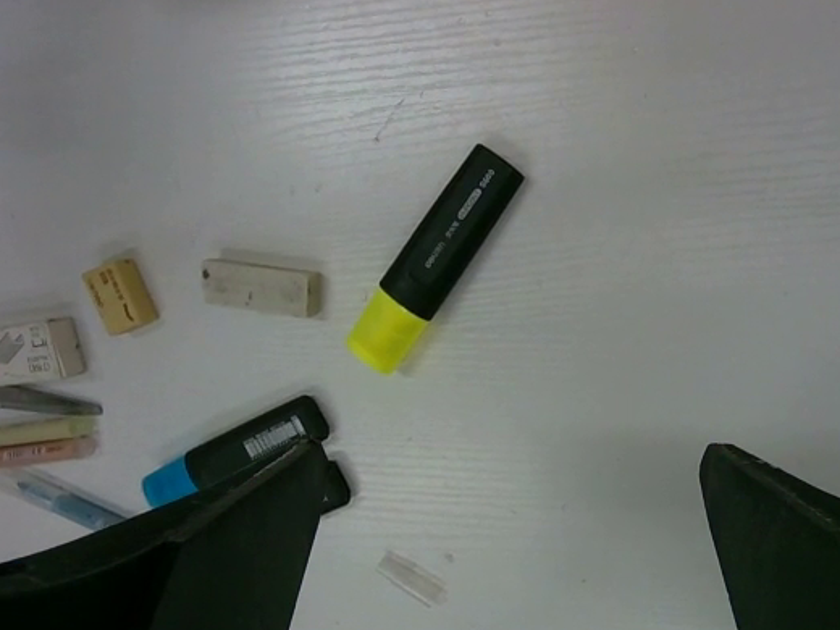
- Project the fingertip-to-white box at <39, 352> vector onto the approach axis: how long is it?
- 0.128 m
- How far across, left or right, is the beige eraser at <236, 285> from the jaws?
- left 0.125 m
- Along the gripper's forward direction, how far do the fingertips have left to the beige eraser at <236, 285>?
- 0.135 m
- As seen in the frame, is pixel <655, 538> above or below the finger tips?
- below
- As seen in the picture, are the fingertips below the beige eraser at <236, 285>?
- yes
